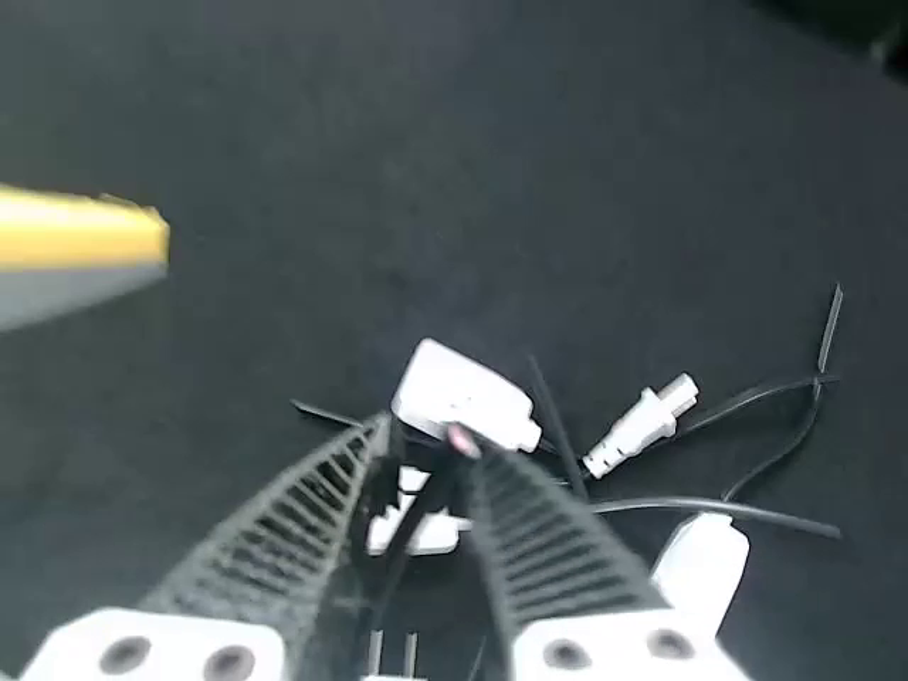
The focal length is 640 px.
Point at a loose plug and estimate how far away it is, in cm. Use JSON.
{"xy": [639, 412], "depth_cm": 25.8}
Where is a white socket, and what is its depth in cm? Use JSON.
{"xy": [460, 395], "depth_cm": 25.4}
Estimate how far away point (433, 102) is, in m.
0.336
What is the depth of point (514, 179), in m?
0.316
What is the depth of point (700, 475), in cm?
25.7
